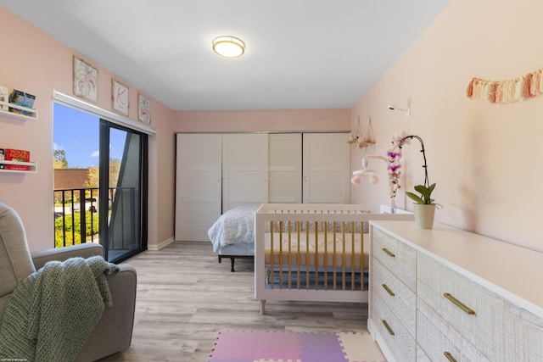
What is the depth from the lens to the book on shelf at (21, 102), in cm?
173.2
